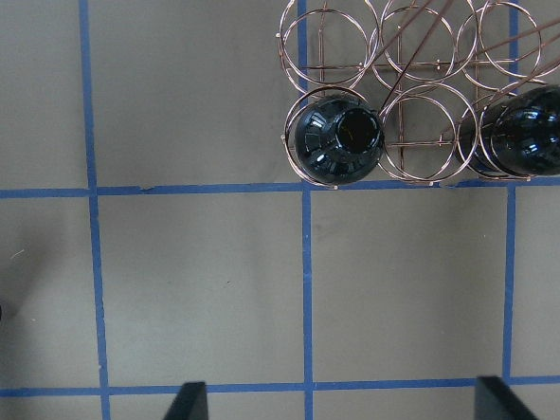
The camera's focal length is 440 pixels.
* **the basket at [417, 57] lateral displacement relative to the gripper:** Right: 11.3 cm
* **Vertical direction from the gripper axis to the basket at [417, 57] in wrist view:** Up
